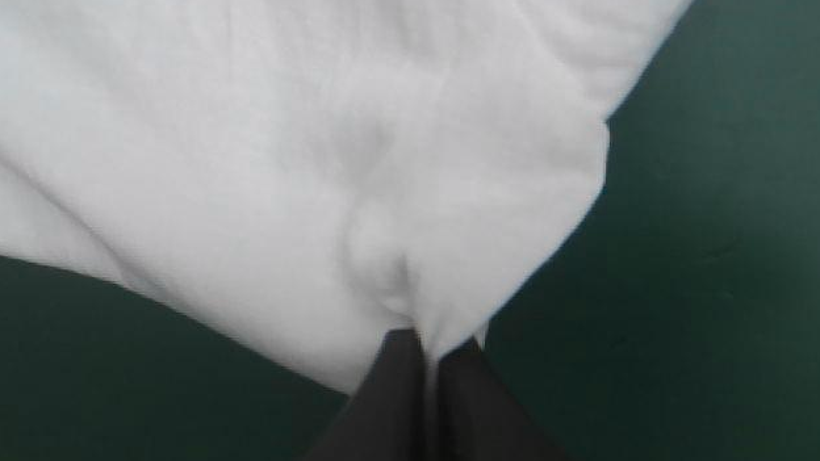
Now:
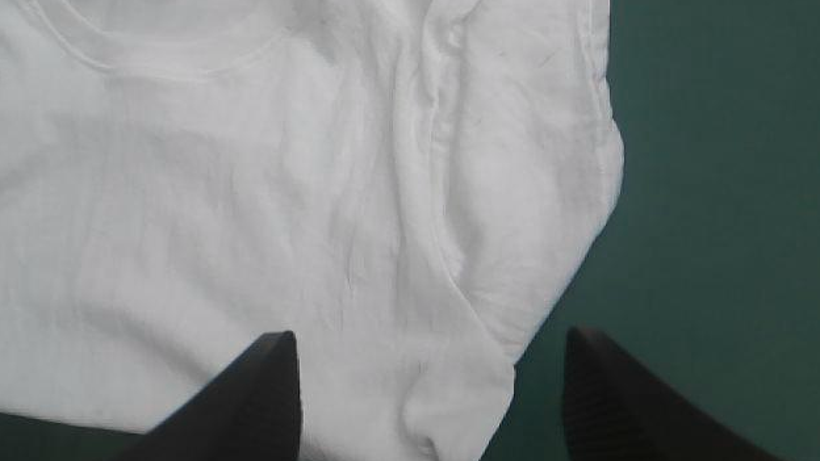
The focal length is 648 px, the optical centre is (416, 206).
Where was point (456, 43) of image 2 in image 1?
out of view
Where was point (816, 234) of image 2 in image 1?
out of view
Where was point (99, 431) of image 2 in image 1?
out of view
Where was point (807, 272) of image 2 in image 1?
out of view
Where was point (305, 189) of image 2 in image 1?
out of view
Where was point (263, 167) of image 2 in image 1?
out of view
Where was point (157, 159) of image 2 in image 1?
out of view
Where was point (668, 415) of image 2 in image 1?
on the gripper
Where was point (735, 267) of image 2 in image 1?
out of view
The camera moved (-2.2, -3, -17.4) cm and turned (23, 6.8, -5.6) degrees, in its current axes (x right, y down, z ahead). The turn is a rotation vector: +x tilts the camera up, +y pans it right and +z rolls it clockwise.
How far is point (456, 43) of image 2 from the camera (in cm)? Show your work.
In image 1: out of view, so can't triangulate
Depth ≈ 34.8 cm
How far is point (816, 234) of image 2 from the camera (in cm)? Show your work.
In image 1: out of view, so can't triangulate
Depth ≈ 30.5 cm
